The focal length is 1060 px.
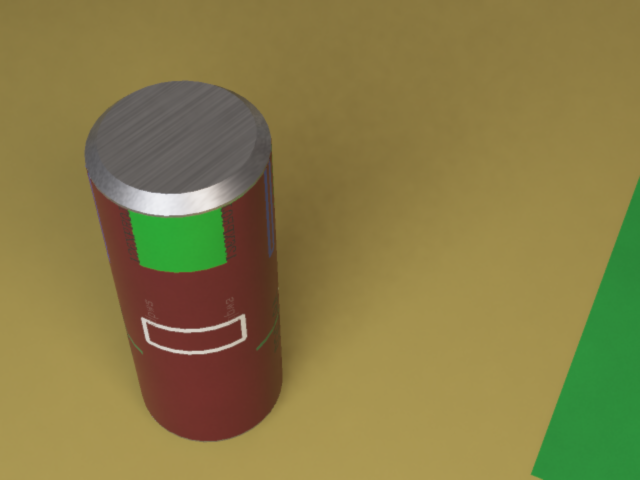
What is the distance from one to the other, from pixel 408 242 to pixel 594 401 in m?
0.101

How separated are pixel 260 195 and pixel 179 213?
26mm

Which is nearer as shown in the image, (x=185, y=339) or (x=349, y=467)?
(x=185, y=339)

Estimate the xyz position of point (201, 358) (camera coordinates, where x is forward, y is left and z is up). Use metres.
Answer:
(0.338, 0.038, -0.038)

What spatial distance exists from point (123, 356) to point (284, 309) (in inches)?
2.59

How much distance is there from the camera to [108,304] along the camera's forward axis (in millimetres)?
425

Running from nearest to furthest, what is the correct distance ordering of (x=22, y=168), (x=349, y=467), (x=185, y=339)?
(x=185, y=339) < (x=349, y=467) < (x=22, y=168)

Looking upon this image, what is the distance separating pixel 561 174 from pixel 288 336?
0.148m

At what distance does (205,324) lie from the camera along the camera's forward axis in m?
0.324

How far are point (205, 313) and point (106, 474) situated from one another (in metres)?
0.094

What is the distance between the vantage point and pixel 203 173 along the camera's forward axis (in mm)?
288

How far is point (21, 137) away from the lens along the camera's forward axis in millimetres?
484

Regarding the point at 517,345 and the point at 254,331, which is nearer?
the point at 254,331

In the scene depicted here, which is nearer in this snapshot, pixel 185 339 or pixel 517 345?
pixel 185 339

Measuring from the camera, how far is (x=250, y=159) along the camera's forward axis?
0.958 ft

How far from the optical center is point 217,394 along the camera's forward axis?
0.357 m

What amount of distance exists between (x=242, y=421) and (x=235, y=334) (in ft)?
0.178

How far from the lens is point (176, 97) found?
1.007 feet

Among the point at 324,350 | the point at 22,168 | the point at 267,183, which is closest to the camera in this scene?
the point at 267,183

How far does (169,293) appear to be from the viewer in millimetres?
312

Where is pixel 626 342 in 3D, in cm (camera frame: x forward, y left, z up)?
(41.3, -12.0, -4.0)

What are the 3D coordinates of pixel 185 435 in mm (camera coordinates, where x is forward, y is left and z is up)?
(380, 48, -70)

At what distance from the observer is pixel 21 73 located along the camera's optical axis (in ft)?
1.679
